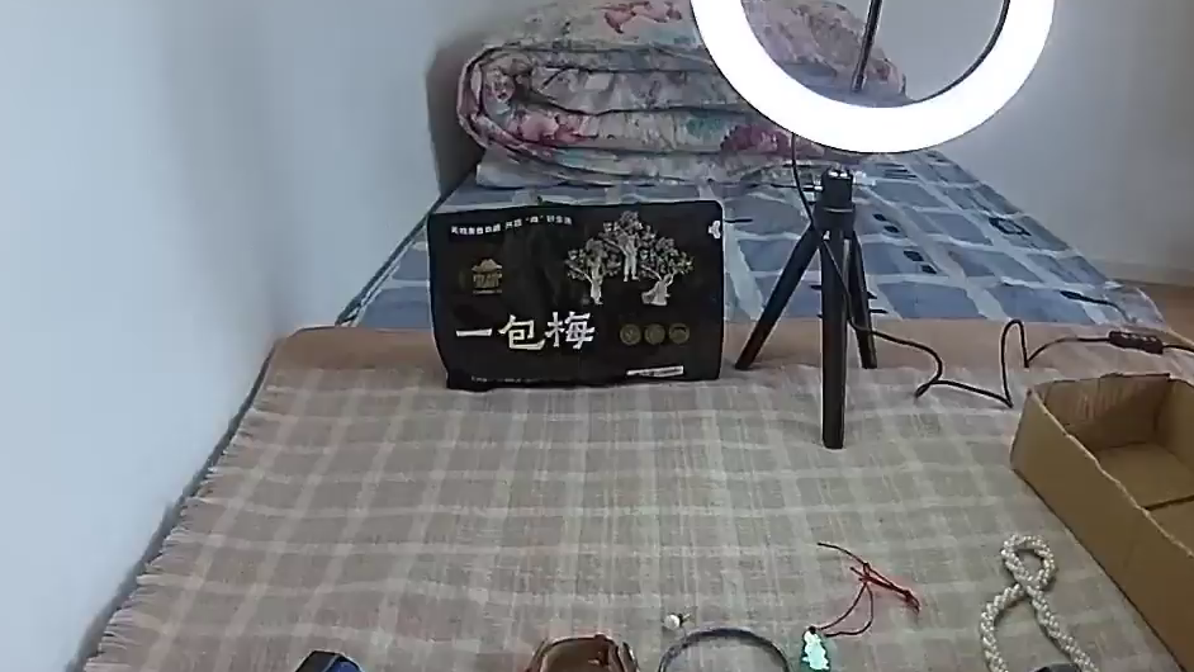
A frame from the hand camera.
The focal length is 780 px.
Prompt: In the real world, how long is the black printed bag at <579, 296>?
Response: Best guess, 238 mm.

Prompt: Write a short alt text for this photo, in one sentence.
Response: A black printed bag, a tripod light, a cardboard box and some small accessories on a checked cloth.

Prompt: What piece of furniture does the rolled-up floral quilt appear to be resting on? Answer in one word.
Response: Bed

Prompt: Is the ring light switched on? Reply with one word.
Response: Yes

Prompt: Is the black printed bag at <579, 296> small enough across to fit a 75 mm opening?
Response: no

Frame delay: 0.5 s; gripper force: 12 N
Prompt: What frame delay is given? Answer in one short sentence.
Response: The frame delay is 0.5 s.

